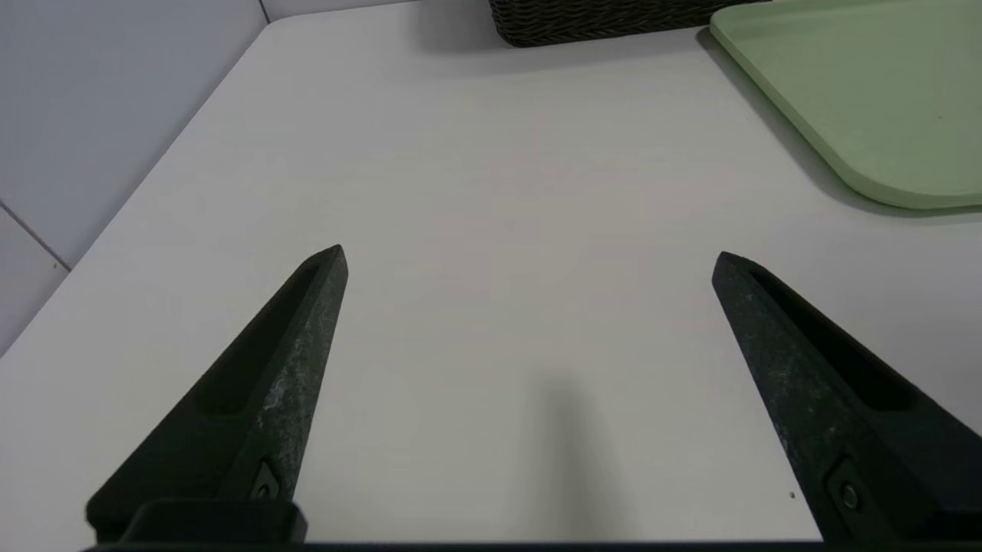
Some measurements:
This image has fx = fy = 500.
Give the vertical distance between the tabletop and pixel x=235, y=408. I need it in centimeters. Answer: 11.9
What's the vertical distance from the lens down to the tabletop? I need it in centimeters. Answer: 18.2
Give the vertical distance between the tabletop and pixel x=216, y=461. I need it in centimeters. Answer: 12.2
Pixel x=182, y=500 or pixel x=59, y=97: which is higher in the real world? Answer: pixel x=182, y=500
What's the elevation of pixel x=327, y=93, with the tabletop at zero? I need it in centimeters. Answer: 0.0
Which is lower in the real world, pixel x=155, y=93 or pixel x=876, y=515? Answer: pixel x=155, y=93
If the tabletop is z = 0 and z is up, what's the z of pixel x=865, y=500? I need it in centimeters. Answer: 10.2
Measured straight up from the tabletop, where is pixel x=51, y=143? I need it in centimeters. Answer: 5.4
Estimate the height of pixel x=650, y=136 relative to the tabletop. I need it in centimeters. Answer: 0.0
